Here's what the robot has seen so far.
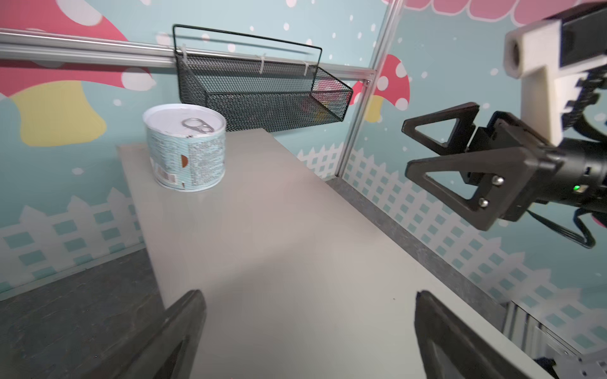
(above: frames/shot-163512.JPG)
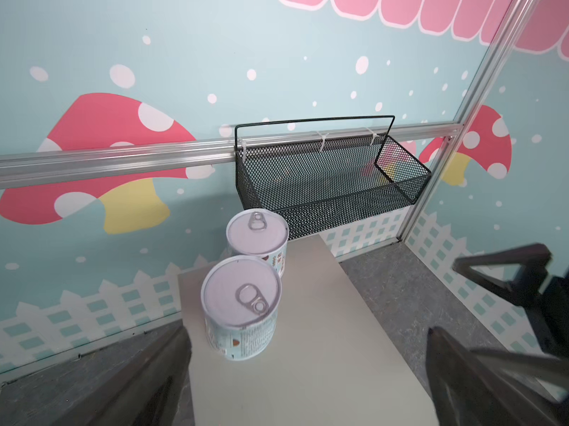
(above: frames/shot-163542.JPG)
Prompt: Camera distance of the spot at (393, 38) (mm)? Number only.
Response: 457

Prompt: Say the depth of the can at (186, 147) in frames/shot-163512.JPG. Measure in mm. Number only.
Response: 201

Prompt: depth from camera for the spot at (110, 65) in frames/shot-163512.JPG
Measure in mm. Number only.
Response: 368

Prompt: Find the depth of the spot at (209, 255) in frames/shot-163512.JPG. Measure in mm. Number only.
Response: 178

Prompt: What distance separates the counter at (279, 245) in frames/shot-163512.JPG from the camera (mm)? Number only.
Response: 202

